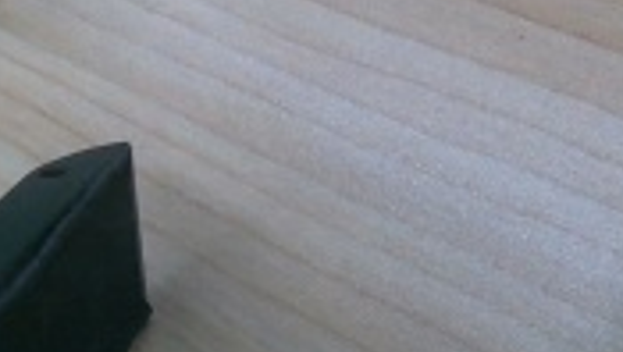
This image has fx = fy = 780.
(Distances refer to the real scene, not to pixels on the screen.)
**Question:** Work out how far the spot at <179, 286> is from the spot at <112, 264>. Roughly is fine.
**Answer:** 1 in.

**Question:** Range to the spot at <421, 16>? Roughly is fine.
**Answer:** 5 in.

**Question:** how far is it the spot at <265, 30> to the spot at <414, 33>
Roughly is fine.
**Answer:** 1 in.

